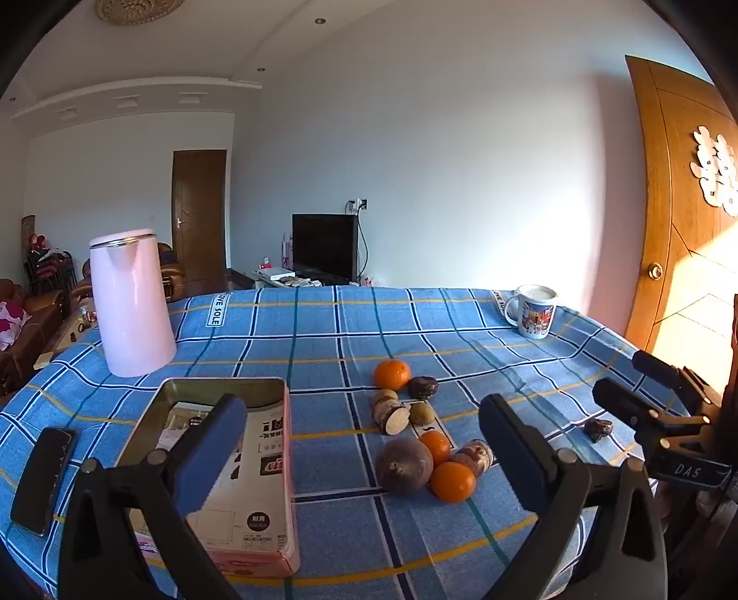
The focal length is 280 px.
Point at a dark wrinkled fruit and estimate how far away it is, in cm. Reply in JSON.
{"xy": [421, 388], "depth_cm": 33.1}
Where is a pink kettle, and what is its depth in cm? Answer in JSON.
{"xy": [134, 323], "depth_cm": 31.3}
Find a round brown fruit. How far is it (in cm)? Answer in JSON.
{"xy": [403, 463], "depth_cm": 19.1}
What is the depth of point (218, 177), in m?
3.610
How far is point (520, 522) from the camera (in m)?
0.160
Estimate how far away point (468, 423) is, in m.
0.290
